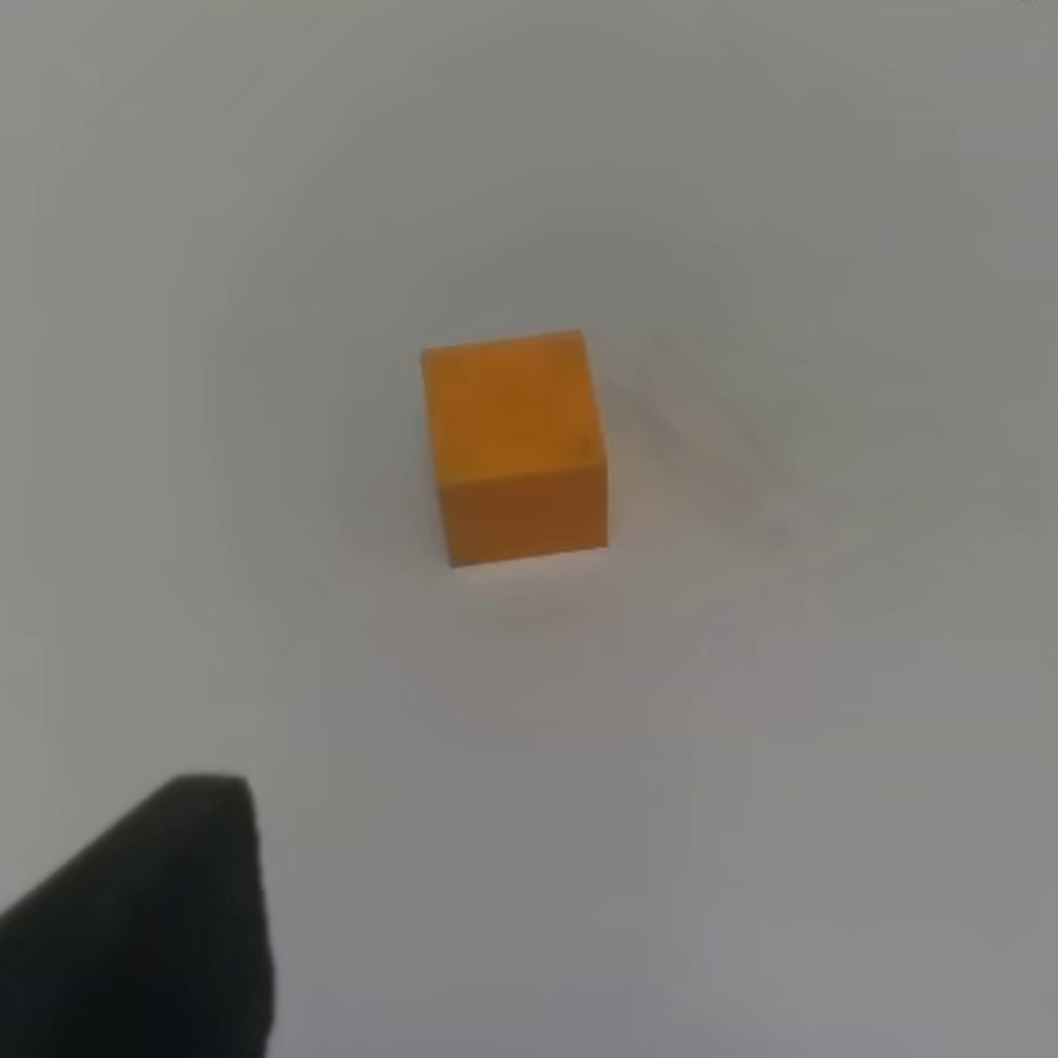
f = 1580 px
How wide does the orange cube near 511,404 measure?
The real-world width of the orange cube near 511,404 is close to 3.8 centimeters.

